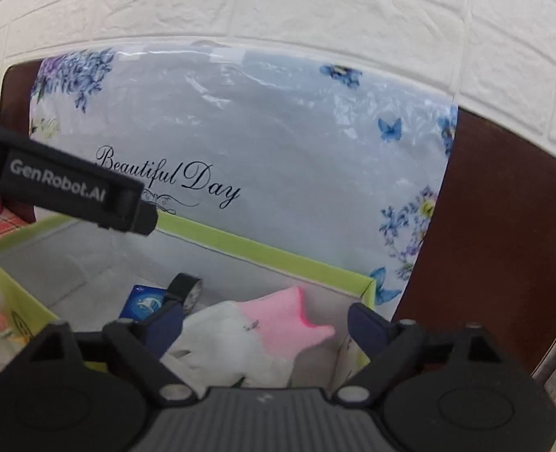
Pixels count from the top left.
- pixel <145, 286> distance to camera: 27 centimeters
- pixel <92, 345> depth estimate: 7 centimeters
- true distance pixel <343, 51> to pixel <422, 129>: 9 centimeters
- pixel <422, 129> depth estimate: 19 centimeters
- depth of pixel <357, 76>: 20 centimeters
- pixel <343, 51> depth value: 21 centimeters
